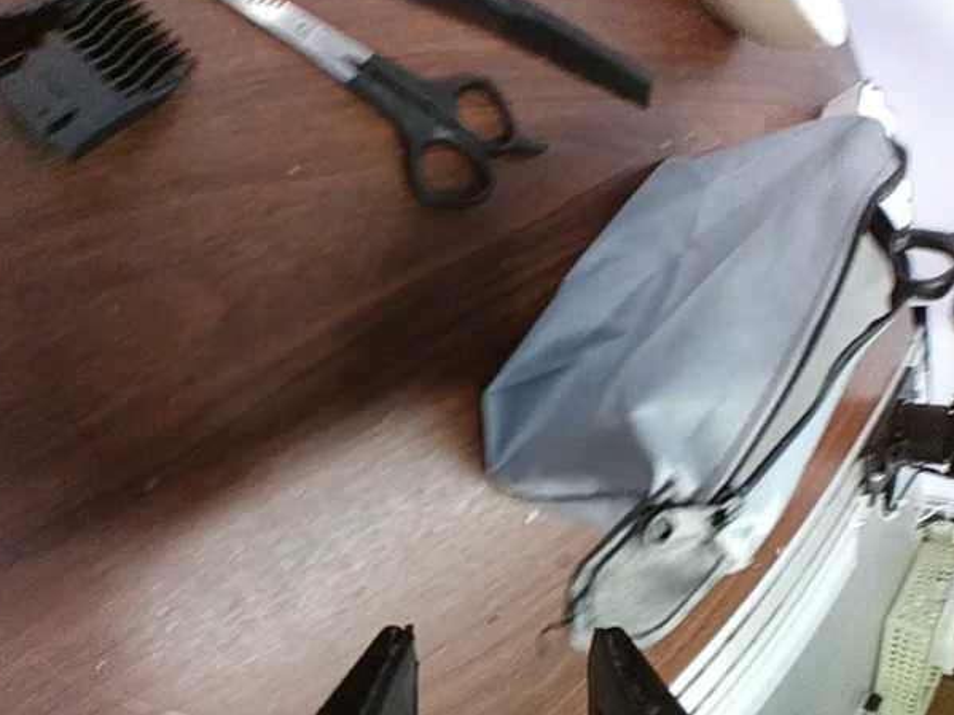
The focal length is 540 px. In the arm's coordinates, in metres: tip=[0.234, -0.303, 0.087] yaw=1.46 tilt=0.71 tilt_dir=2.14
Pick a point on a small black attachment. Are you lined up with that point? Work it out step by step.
Small black attachment: at (78, 61)
Where the gripper would land if it went straight down: (363, 543)
Offset right in the picture ≈ -0.094 m
Offset up in the picture ≈ 0.136 m
Picture right, in the arm's axes = (cos(yaw), sin(yaw)) = (cos(1.46), sin(1.46)) = (0.111, 0.994)
Picture up, in the arm's axes = (-sin(yaw), cos(yaw)) = (-0.994, 0.111)
Move = offset right × picture right + offset up × picture up = -0.094 × (0.111, 0.994) + 0.136 × (-0.994, 0.111) = (-0.146, -0.078) m
Target = tip + move = (0.234, -0.303) + (-0.146, -0.078) = (0.088, -0.381) m
Length of the move = √((-0.146)² + (-0.078)²) = 0.166 m
Lined up (within 0.02 m)? 0.166 ≥ 0.02, so no
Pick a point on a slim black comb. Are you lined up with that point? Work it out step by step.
Slim black comb: at (478, 0)
Where the gripper would land if it went straight down: (363, 543)
Offset right in the picture ≈ 0.035 m
Offset up in the picture ≈ 0.197 m
Picture right, in the arm's axes = (cos(yaw), sin(yaw)) = (cos(1.46), sin(1.46)) = (0.111, 0.994)
Picture up, in the arm's axes = (-sin(yaw), cos(yaw)) = (-0.994, 0.111)
Move = offset right × picture right + offset up × picture up = 0.035 × (0.111, 0.994) + 0.197 × (-0.994, 0.111) = (-0.192, 0.057) m
Target = tip + move = (0.234, -0.303) + (-0.192, 0.057) = (0.042, -0.246) m
Length of the move = √((-0.192)² + 0.057²) = 0.200 m
Lined up (within 0.02 m)? 0.200 ≥ 0.02, so no
